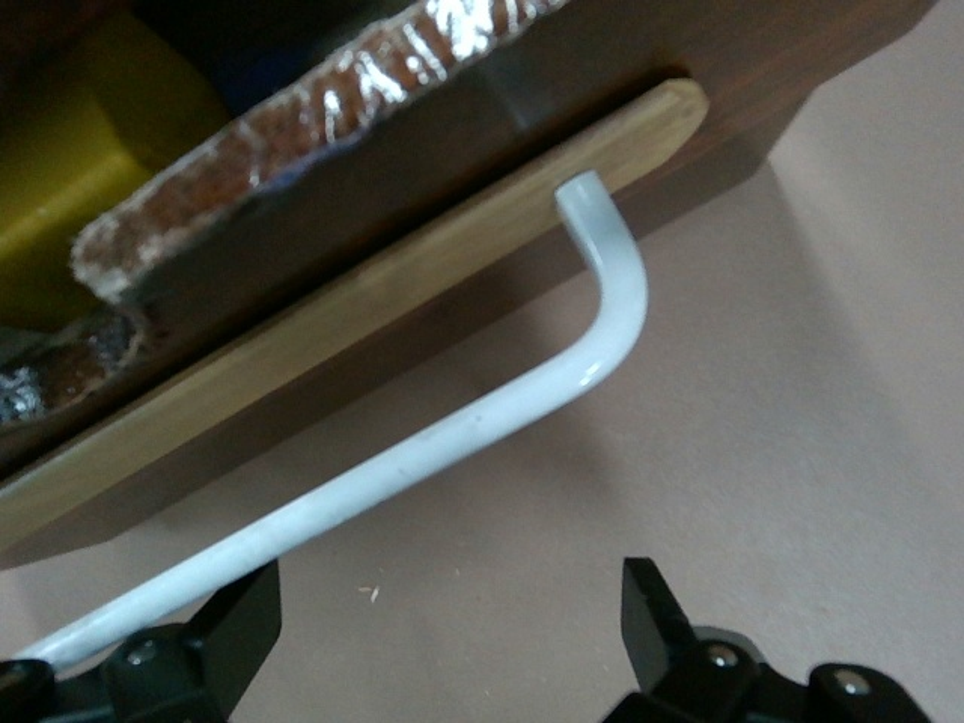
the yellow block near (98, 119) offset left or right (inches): 2.8 left
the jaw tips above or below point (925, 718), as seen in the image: above
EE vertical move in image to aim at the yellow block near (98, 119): up
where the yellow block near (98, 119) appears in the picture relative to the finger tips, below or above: above
